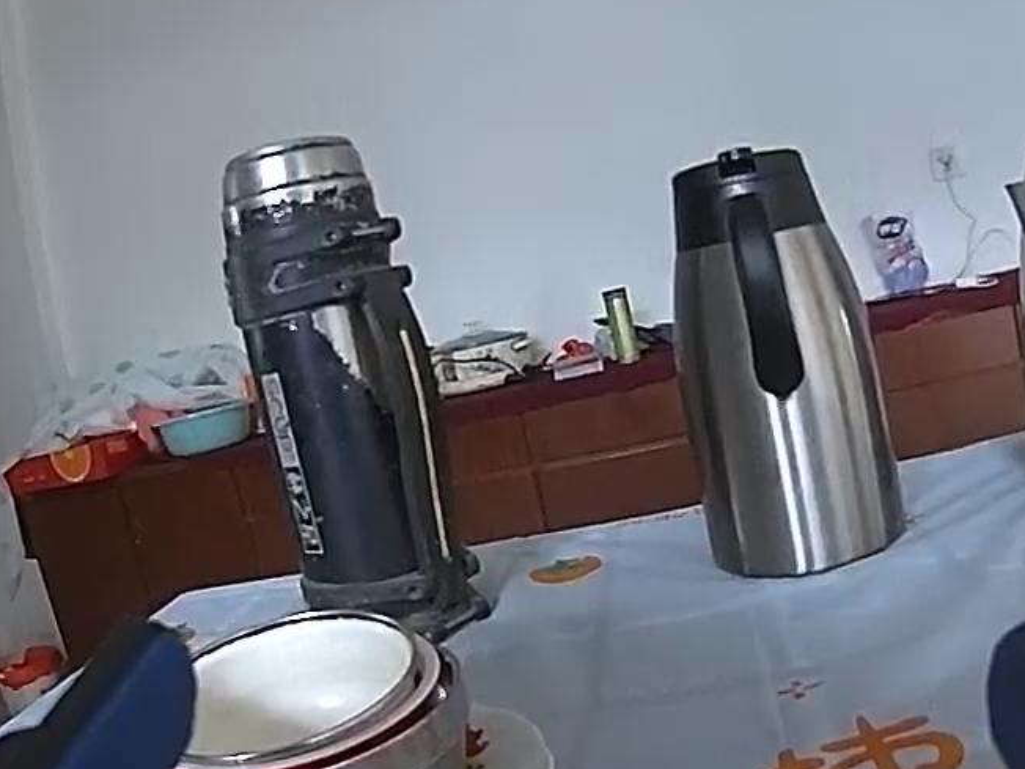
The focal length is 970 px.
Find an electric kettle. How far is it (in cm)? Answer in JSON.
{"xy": [774, 353], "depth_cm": 52.0}
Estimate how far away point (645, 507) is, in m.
2.292
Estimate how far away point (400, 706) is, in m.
0.294
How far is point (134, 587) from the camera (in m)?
2.480
